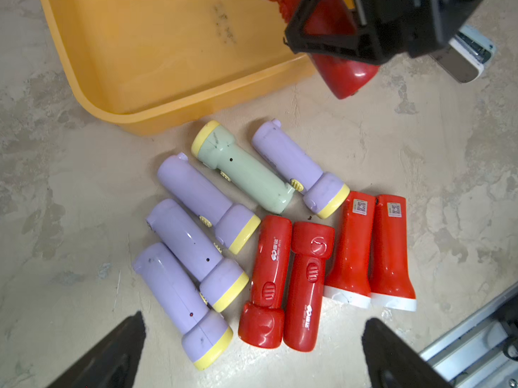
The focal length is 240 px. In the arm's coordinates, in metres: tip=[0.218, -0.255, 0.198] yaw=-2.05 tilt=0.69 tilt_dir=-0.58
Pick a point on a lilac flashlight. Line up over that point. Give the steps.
Lilac flashlight: pixel (324, 190)
Spot straight below the gripper: (244, 284)
Offset right in the picture: about 0.084 m
Offset up in the picture: about 0.089 m
Picture right, in the arm's axes = (cos(yaw), sin(yaw)) = (cos(-2.05), sin(-2.05)) = (-0.461, -0.887)
Picture up, in the arm's axes = (-sin(yaw), cos(yaw)) = (0.887, -0.461)
Move = offset right * picture right + offset up * picture up = 0.084 * (-0.461, -0.887) + 0.089 * (0.887, -0.461) = (0.040, -0.116) m
Goal = tip + move = (0.218, -0.255) + (0.040, -0.116) = (0.258, -0.371) m
Length of the move = sqrt(0.040^2 + (-0.116)^2) = 0.123 m
Lined up before the move (within 0.02 m)? 0.123 >= 0.02, so no
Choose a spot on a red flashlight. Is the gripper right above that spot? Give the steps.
Red flashlight: pixel (312, 236)
Spot straight below the gripper: (244, 284)
Offset right in the picture: about 0.069 m
Offset up in the picture: about 0.044 m
Picture right, in the arm's axes = (cos(yaw), sin(yaw)) = (cos(-2.05), sin(-2.05)) = (-0.461, -0.887)
Picture up, in the arm's axes = (-sin(yaw), cos(yaw)) = (0.887, -0.461)
Move = offset right * picture right + offset up * picture up = 0.069 * (-0.461, -0.887) + 0.044 * (0.887, -0.461) = (0.007, -0.081) m
Goal = tip + move = (0.218, -0.255) + (0.007, -0.081) = (0.225, -0.336) m
Length of the move = sqrt(0.007^2 + (-0.081)^2) = 0.081 m
Lined up (within 0.02 m)? 0.081 >= 0.02, so no
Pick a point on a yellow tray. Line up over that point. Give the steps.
Yellow tray: pixel (165, 57)
Spot straight below the gripper: (244, 284)
Offset right in the picture: about -0.102 m
Offset up in the picture: about 0.257 m
Picture right, in the arm's axes = (cos(yaw), sin(yaw)) = (cos(-2.05), sin(-2.05)) = (-0.461, -0.887)
Picture up, in the arm's axes = (-sin(yaw), cos(yaw)) = (0.887, -0.461)
Move = offset right * picture right + offset up * picture up = -0.102 * (-0.461, -0.887) + 0.257 * (0.887, -0.461) = (0.275, -0.028) m
Goal = tip + move = (0.218, -0.255) + (0.275, -0.028) = (0.493, -0.283) m
Length of the move = sqrt(0.275^2 + (-0.028)^2) = 0.276 m
Lined up before the move (within 0.02 m)? 0.276 >= 0.02, so no
